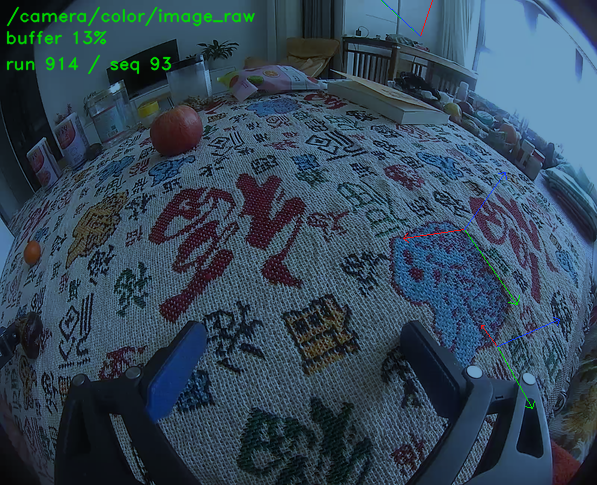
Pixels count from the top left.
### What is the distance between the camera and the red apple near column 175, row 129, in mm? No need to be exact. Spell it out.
two hundred one millimetres

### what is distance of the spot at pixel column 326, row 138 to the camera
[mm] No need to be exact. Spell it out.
two hundred thirty-five millimetres

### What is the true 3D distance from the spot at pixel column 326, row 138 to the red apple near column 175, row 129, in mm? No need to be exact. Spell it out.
one hundred seventy-three millimetres

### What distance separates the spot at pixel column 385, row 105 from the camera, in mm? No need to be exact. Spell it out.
two hundred eighty-two millimetres

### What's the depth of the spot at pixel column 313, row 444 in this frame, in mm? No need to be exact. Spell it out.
seventy-seven millimetres

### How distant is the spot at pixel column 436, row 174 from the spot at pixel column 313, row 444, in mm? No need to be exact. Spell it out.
two hundred fifty millimetres

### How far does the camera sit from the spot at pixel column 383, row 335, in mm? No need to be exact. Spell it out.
one hundred eight millimetres

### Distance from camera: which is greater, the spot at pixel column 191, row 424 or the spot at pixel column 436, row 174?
the spot at pixel column 436, row 174

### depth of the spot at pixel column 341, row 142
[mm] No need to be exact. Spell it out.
two hundred twenty-nine millimetres

